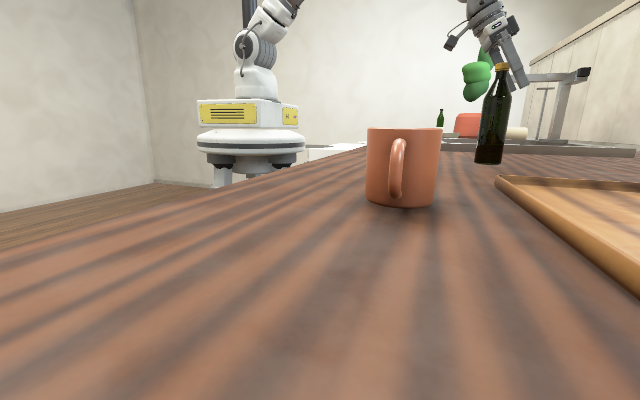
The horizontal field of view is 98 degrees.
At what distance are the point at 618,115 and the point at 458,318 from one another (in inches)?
67.49

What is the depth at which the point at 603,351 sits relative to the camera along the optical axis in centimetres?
10.3

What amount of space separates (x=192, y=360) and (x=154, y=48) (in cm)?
564.0

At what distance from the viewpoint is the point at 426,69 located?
10.769 feet

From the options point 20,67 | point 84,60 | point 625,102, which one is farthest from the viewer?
point 84,60

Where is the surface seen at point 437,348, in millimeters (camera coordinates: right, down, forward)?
(43, 55, 104)

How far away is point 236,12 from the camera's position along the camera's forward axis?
3.883m

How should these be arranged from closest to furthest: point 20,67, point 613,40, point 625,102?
point 625,102
point 613,40
point 20,67

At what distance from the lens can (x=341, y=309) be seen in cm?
12.5

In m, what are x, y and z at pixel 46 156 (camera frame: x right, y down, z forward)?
(-3.476, -0.553, 3.573)

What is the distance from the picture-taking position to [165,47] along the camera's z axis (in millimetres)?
4393

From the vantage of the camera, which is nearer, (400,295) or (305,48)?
(400,295)

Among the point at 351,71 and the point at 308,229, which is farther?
the point at 351,71

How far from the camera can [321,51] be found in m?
3.627

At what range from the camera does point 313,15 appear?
11.676ft

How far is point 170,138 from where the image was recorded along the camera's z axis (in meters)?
4.774

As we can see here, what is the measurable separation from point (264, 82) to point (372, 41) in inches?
123.12

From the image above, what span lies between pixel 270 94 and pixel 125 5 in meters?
5.215

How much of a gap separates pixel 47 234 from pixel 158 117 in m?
2.743

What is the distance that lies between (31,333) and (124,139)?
5416 millimetres

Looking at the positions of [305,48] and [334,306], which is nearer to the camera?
[334,306]

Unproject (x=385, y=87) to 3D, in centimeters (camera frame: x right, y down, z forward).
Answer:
(80.9, -139.0, 347.3)

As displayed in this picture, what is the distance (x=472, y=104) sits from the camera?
321.0 cm
